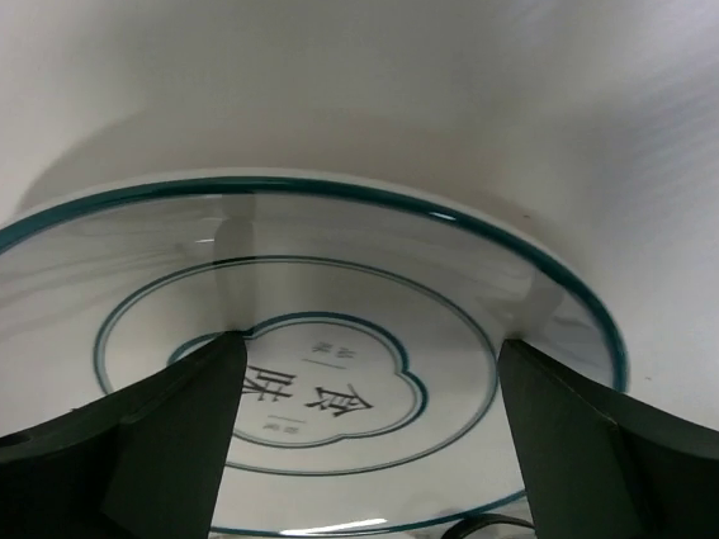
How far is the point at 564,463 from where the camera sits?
0.313 feet

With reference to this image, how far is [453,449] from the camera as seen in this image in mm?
195

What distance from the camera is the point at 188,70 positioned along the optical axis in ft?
0.317

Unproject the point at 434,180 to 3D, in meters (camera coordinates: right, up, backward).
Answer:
(0.017, 0.019, -0.110)

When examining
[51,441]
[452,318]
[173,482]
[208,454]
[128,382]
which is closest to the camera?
[51,441]

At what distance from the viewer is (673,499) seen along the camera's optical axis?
0.060 metres

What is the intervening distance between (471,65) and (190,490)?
0.334ft

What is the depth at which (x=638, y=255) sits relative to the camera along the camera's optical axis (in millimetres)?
120

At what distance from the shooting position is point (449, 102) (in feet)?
0.313

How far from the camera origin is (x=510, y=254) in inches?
4.68

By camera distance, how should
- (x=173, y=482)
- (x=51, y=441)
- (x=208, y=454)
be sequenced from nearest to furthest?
(x=51, y=441) < (x=173, y=482) < (x=208, y=454)

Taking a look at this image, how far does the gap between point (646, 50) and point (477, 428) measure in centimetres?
13.8

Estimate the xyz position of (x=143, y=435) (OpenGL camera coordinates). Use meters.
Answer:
(-0.037, -0.028, -0.085)

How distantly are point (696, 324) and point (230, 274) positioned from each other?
0.130 metres

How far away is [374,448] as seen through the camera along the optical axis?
199 millimetres

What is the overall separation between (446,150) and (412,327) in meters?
0.058

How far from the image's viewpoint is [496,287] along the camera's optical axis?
12.8 centimetres

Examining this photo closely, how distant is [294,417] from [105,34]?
0.135m

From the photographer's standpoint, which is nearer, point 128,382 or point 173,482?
point 173,482

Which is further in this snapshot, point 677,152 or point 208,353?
point 208,353

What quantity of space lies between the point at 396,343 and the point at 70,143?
9.7 cm

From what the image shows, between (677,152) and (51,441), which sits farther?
(677,152)

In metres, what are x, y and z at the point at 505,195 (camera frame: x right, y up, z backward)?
(0.033, 0.016, -0.111)
